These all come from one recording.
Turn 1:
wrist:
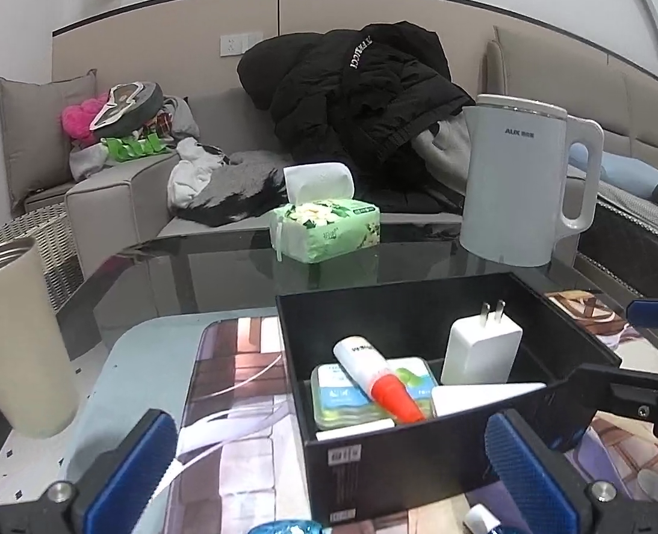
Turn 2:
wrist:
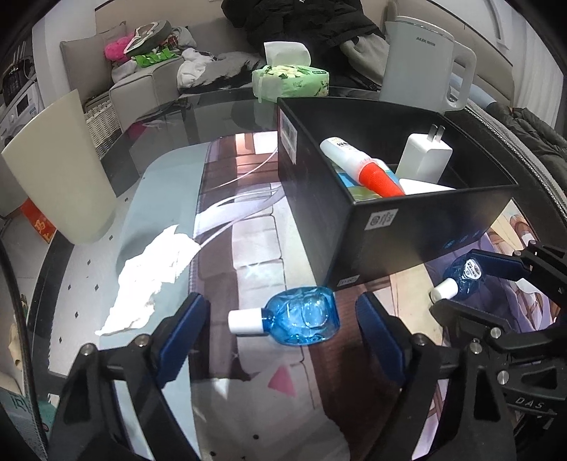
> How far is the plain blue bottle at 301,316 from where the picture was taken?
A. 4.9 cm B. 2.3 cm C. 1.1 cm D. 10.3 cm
D.
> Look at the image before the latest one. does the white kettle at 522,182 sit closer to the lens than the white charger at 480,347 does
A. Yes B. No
B.
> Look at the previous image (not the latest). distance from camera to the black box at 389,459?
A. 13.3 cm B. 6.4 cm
A.
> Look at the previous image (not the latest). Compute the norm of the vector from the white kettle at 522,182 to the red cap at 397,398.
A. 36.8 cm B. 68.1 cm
A.
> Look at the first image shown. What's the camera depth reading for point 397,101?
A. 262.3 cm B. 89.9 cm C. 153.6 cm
B.
